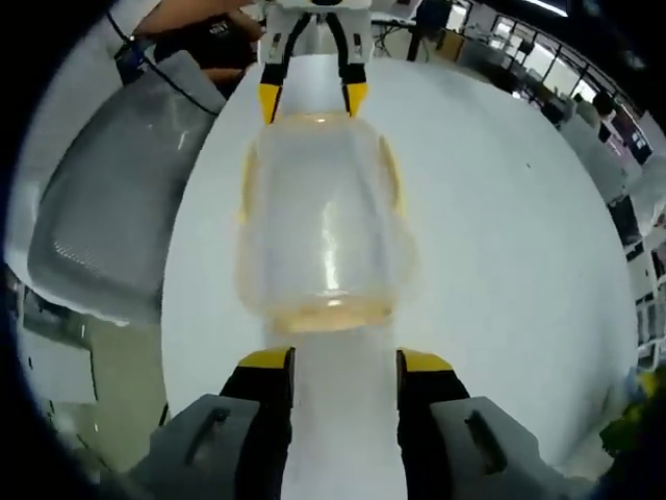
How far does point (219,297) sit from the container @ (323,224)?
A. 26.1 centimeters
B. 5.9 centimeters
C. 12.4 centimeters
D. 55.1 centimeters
C
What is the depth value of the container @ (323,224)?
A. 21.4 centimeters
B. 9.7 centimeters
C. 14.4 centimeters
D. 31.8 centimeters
A
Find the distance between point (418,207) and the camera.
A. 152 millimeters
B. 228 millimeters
B
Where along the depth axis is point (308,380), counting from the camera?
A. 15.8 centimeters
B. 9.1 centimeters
A
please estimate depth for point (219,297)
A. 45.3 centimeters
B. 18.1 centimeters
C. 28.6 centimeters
B
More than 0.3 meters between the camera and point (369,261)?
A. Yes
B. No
B
